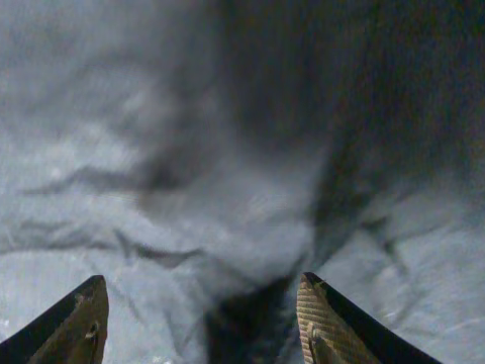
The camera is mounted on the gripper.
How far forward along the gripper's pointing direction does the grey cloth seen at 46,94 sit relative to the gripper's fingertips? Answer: 0.045 m
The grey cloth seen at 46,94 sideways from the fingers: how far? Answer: Left: 0.054 m
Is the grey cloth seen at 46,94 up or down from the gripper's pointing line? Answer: Up
